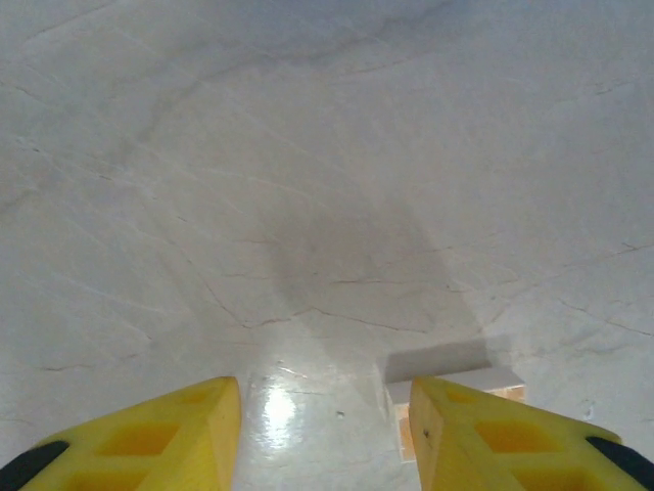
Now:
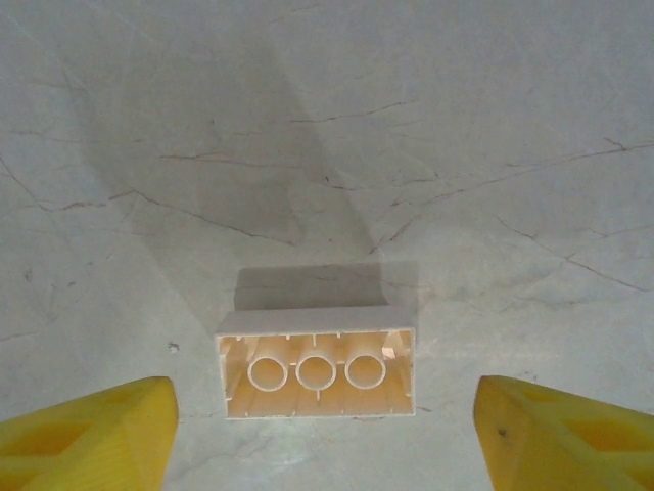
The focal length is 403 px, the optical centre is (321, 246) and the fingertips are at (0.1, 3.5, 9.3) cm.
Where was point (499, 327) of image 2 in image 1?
[566, 371]
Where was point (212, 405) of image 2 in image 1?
[368, 454]
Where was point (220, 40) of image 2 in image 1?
[373, 204]
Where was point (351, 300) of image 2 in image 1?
[465, 365]
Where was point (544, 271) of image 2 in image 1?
[592, 331]
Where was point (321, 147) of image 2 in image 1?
[443, 267]
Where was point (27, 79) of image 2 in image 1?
[236, 239]
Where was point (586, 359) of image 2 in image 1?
[625, 386]
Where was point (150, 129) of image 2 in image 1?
[324, 265]
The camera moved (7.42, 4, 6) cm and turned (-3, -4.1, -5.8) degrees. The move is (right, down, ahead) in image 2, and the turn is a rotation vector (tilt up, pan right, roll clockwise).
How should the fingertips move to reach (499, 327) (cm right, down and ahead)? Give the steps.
In image 1: (566, 371)
Lens distortion: small
Corrected for the turn = (566, 371) rotated by (3, 4.1, 5.8) degrees = (589, 380)
Disparity in x = 589 - 499 = 90 px
Pixels from centre = 589 - 321 = 268 px
Depth = (focal length * move right - pixels from centre * move ahead) / disparity = (403 * 7.42 - 268 * 6) / 90 = (2990.26 - 1608) / 90 = 1382.26 / 90 = 15.4 cm
Right of the camera = (x - centre x) * depth / focal length = (499 - 321) * 15.4 / 403 = 6.8 cm
Down from the camera = (y - centre y) * depth / focal length = (327 - 246) * 15.4 / 403 = 3.1 cm
Offset = (right, down, depth) - fingertips = (6.8, 3.1, 15.4) - (0.1, 3.5, 9.3) = (6.7, -0.4, 6.1) cm
Between the fingers? no
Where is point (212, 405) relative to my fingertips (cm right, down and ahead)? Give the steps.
In image 1: (368, 454)
Lens distortion: small
Corrected for the turn = (368, 454) rotated by (3, 4.1, 5.8) degrees = (376, 435)
Disparity in x = 376 - 212 = 164 px
Pixels from centre = 376 - 321 = 55 px
Depth = (focal length * move right - pixels from centre * move ahead) / disparity = (403 * 7.42 - 55 * 6) / 164 = (2990.26 - 330) / 164 = 2660.26 / 164 = 16.2 cm
Right of the camera = (x - centre x) * depth / focal length = (212 - 321) * 16.2 / 403 = -4.4 cm
Down from the camera = (y - centre y) * depth / focal length = (405 - 246) * 16.2 / 403 = 6.4 cm
Offset = (right, down, depth) - fingertips = (-4.4, 6.4, 16.2) - (0.1, 3.5, 9.3) = (-4.5, 2.9, 6.9) cm
Between the fingers? no
